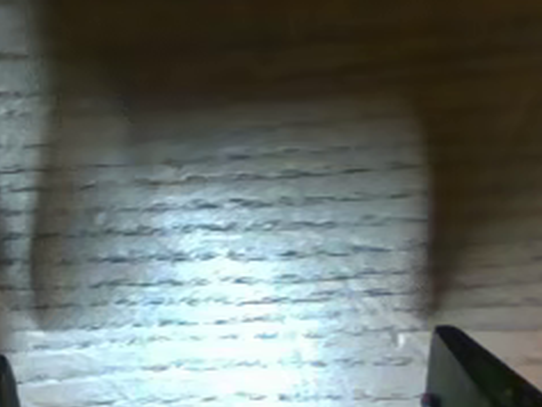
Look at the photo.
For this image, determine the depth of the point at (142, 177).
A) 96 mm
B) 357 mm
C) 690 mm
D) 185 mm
A)
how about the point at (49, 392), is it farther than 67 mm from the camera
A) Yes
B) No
A)
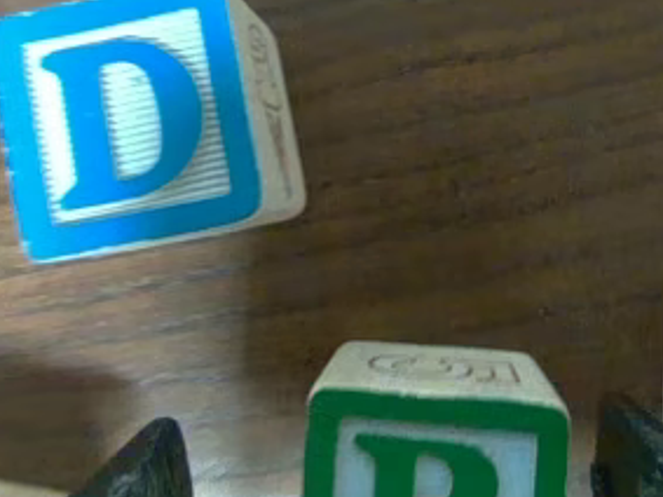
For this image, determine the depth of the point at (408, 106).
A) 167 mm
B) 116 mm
B)
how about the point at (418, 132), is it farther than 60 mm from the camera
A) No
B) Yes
B)
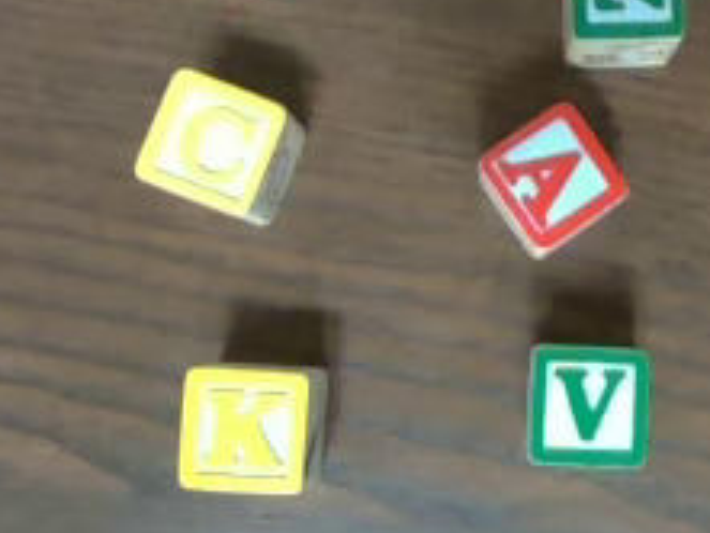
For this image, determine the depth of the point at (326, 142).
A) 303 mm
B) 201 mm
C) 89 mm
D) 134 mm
A)
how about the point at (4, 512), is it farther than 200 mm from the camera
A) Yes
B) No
A)
